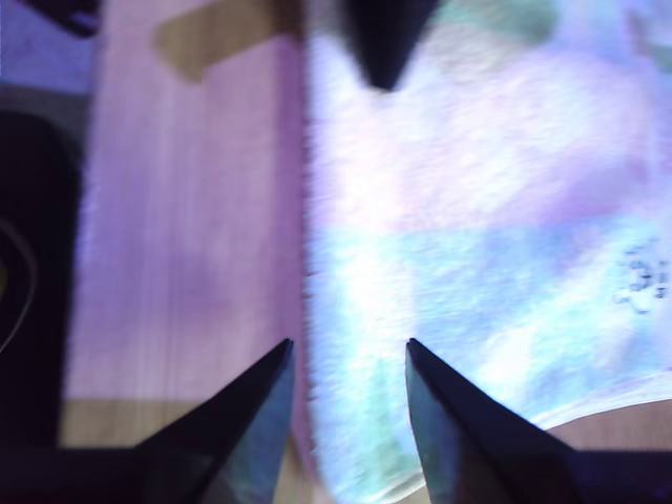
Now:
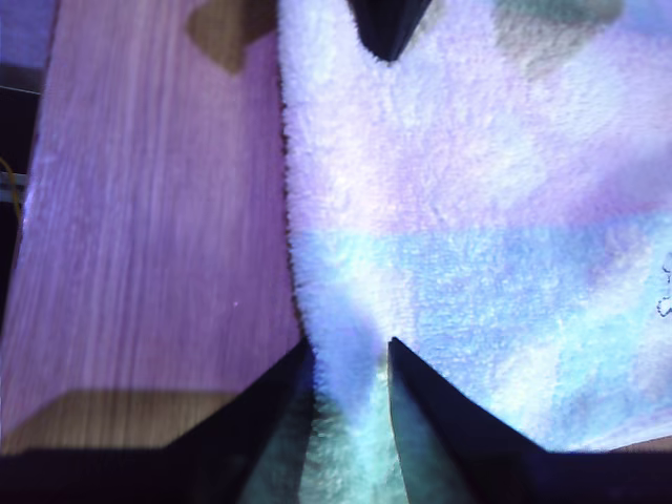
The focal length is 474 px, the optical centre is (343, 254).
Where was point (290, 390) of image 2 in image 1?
on the gripper
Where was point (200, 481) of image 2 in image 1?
on the gripper
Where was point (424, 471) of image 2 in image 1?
on the gripper
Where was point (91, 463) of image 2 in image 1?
on the gripper
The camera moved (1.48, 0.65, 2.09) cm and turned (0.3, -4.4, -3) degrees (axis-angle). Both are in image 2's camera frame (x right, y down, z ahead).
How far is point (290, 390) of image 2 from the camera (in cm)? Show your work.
Same point in image 1: it moves with the camera, so can't triangulate
Estimated depth ≈ 9.9 cm
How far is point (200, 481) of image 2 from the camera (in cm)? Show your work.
Same point in image 1: it moves with the camera, so can't triangulate
Estimated depth ≈ 5.5 cm
